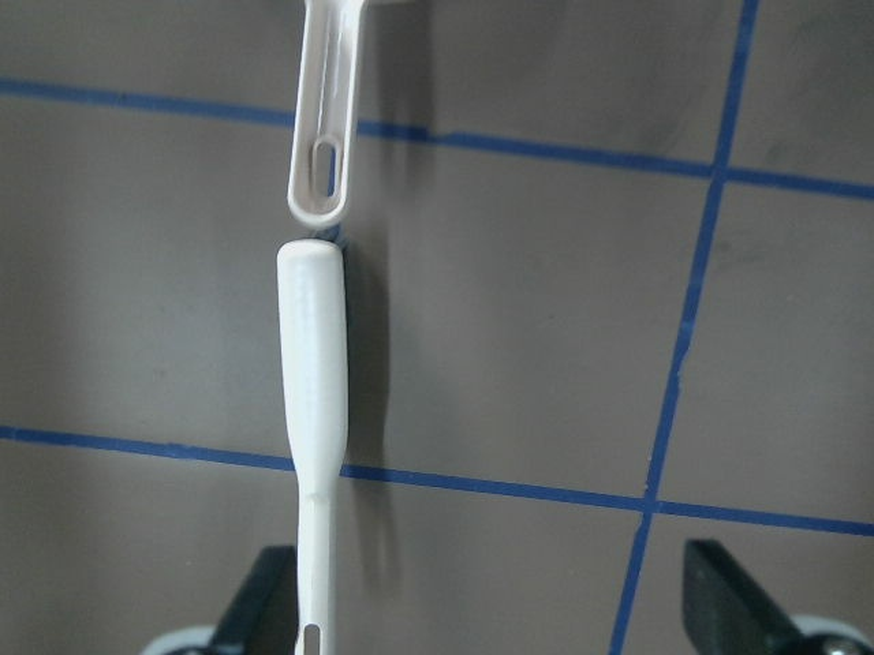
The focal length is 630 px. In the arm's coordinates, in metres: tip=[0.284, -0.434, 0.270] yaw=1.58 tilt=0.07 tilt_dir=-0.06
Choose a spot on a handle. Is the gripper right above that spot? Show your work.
Handle: at (332, 27)
Going straight down, the gripper lands at: (460, 348)
Error right in the image ≈ -0.066 m
Error up in the image ≈ 0.189 m
Image right, in the arm's axes = (cos(yaw), sin(yaw)) = (cos(1.58), sin(1.58)) = (-0.009, 1.000)
Image up, in the arm's axes = (-sin(yaw), cos(yaw)) = (-1.000, -0.009)
Move = error right × image right + error up × image up = -0.066 × (-0.009, 1.000) + 0.189 × (-1.000, -0.009) = (-0.188, -0.068) m
New position = tip + move = (0.284, -0.434) + (-0.188, -0.068) = (0.096, -0.502) m
Length of the move = √((-0.188)² + (-0.068)²) = 0.200 m
Lined up (within 0.02 m)? 0.200 ≥ 0.02, so no
